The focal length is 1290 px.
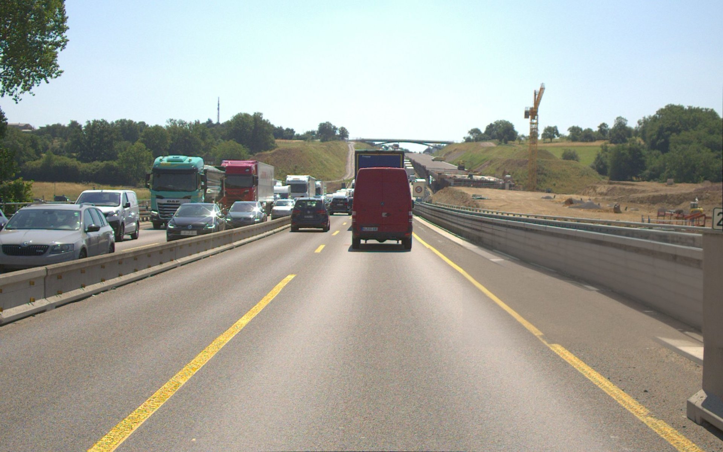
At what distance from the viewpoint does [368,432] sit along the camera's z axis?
8.70m

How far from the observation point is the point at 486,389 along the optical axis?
35.8 ft

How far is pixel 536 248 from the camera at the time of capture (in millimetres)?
33427

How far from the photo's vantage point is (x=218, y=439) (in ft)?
27.6

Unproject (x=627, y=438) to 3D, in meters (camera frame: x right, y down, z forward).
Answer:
(1.80, 1.44, 8.64)

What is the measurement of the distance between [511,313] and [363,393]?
7926 millimetres

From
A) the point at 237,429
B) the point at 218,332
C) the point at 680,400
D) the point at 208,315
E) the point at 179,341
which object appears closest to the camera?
the point at 237,429

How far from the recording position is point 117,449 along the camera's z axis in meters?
8.01

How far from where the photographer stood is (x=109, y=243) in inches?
990

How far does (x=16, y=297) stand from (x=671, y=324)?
8076mm

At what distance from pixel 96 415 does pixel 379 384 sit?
2700mm

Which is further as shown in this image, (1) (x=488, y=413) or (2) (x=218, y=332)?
(2) (x=218, y=332)

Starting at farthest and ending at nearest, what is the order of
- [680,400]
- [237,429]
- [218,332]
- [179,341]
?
[218,332] → [179,341] → [680,400] → [237,429]

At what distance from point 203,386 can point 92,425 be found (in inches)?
78.3

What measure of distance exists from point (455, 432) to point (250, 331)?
6.72 meters

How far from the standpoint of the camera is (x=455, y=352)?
13.4 m

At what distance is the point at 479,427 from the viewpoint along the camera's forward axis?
8.96 meters

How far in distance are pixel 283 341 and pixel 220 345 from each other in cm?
80

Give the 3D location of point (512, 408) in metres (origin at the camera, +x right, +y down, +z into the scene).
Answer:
(1.16, 1.41, 9.81)

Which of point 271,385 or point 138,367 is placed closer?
point 271,385

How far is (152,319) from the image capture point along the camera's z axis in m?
16.5

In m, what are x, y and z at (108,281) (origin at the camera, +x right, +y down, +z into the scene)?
(-4.12, 0.98, 21.19)

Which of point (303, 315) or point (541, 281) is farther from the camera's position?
point (541, 281)
